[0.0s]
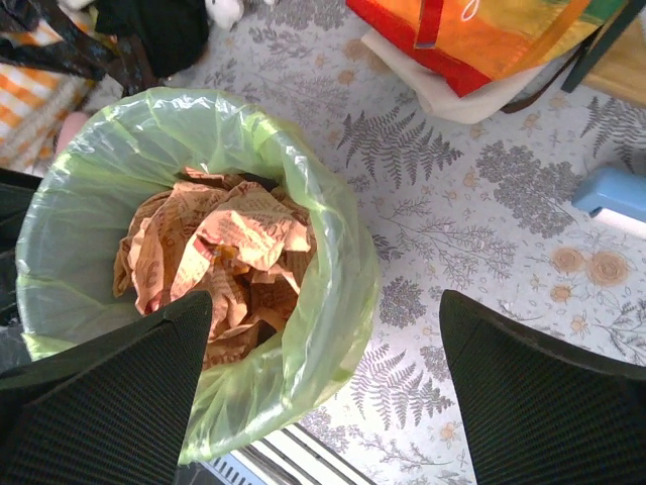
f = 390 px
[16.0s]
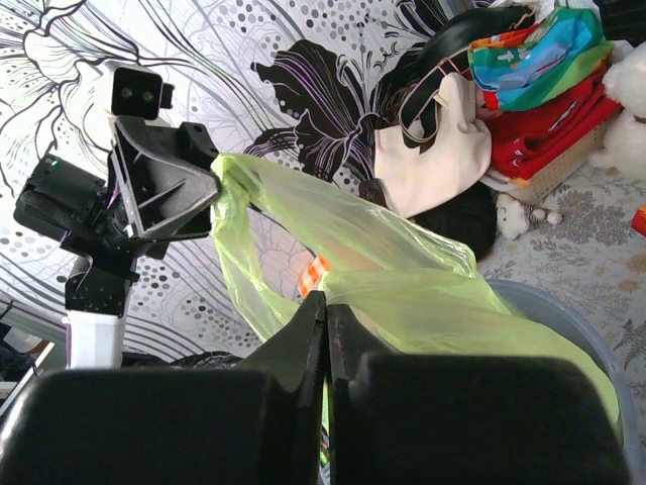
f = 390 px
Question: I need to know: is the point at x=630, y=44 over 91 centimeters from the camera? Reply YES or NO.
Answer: NO

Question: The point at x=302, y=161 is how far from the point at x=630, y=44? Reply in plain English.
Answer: Close to 60.0 centimeters.

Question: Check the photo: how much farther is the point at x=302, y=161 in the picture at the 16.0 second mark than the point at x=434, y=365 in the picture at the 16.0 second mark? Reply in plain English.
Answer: 82.5 centimeters more distance.

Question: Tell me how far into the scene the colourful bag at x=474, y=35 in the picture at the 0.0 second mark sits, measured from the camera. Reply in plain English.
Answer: Approximately 42.6 centimeters.

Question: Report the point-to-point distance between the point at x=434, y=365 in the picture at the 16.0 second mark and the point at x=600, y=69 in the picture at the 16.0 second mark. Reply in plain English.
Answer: Close to 80.1 centimeters.

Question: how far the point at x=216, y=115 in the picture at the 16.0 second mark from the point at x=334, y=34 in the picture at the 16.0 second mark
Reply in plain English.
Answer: They're about 28.5 centimeters apart.

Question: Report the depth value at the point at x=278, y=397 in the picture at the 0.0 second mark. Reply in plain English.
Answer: Maybe 22.7 centimeters.

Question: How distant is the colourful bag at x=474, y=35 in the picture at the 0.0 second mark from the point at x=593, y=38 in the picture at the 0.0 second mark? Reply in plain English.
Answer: Around 12.5 centimeters, point to point.

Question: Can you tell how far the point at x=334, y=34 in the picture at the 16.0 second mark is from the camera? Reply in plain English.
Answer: 77.4 centimeters from the camera.

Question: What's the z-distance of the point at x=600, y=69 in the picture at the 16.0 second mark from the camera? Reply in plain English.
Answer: It's 63.2 centimeters away.

